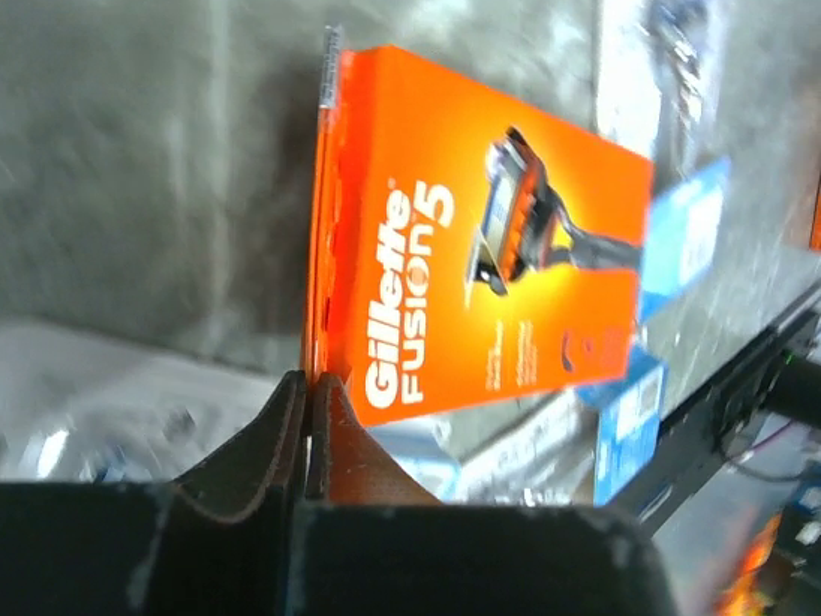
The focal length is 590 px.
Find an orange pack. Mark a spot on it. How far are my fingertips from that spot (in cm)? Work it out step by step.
Where the fingertips would meet: pixel (316, 386), depth ≈ 14.9 cm
Orange pack: pixel (480, 224), depth ≈ 18.1 cm
Forward = object depth - fingertip depth = 18.1 - 14.9 = 3.2 cm
Right of the fingertips ≈ 4.9 cm
Down from the fingertips ≈ -4.6 cm
Straight-line distance = √(forward² + right² + down²) = √(3.2² + 4.9² + (-4.6)²) = 7.4 cm
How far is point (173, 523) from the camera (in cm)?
3.8
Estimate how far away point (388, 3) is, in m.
0.182
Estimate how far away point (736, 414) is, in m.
0.528
